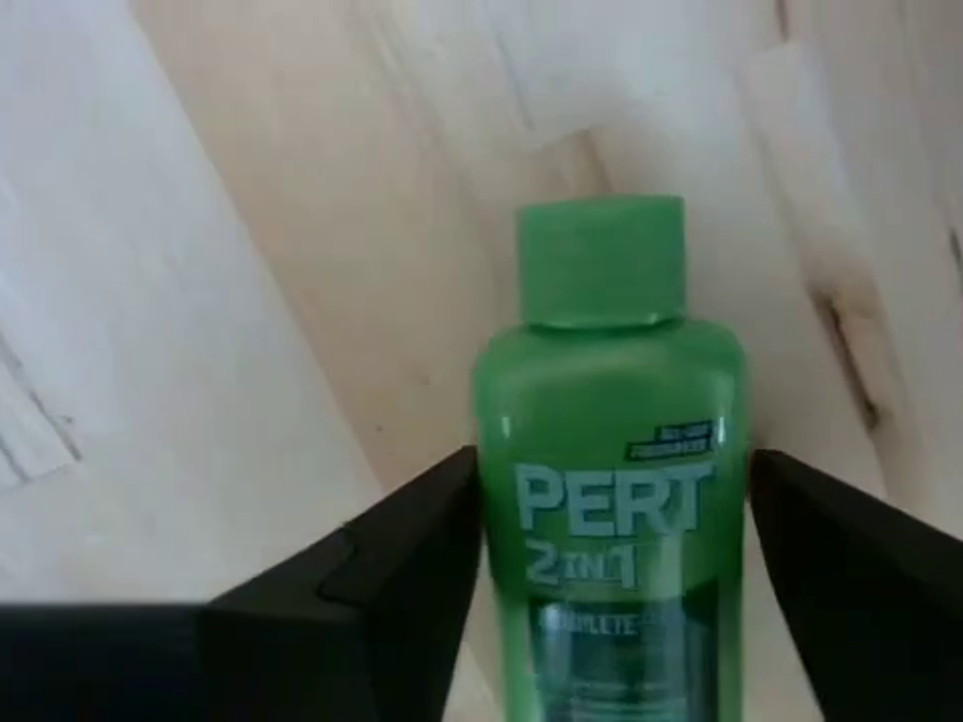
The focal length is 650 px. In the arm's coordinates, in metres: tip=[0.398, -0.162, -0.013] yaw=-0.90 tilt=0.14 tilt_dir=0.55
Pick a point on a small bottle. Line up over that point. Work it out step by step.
Small bottle: pixel (606, 482)
Going straight down, the gripper lands at: (620, 475)
Offset right in the picture ≈ -0.006 m
Offset up in the picture ≈ 0.011 m
Picture right, in the arm's axes = (cos(yaw), sin(yaw)) = (cos(-0.90), sin(-0.90)) = (0.622, -0.783)
Picture up, in the arm's axes = (-sin(yaw), cos(yaw)) = (0.783, 0.622)
Move = offset right × picture right + offset up × picture up = -0.006 × (0.622, -0.783) + 0.011 × (0.783, 0.622) = (0.005, 0.012) m
Target = tip + move = (0.398, -0.162) + (0.005, 0.012) = (0.403, -0.150) m
Distance to move = √(0.005² + 0.012²) = 0.013 m
Lined up before the move (within 0.02 m)? 0.013 < 0.02, so yes
